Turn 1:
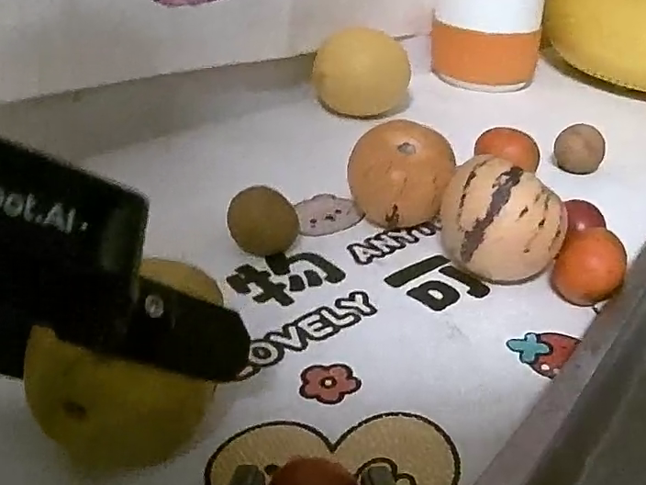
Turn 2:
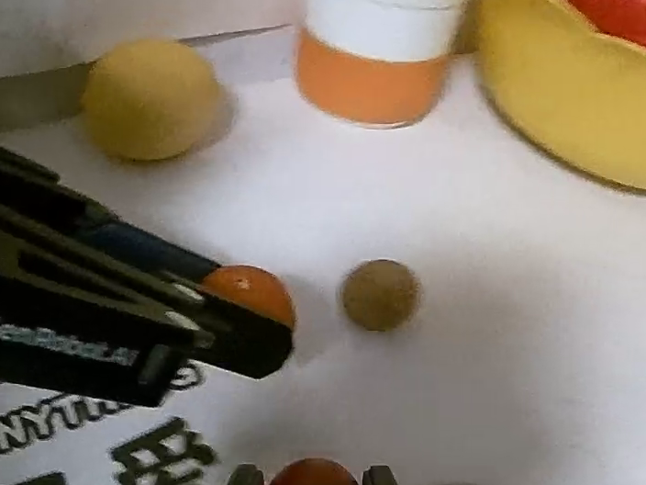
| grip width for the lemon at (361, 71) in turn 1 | 6 centimeters |
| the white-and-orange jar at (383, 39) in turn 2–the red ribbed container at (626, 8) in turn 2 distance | 13 centimeters |
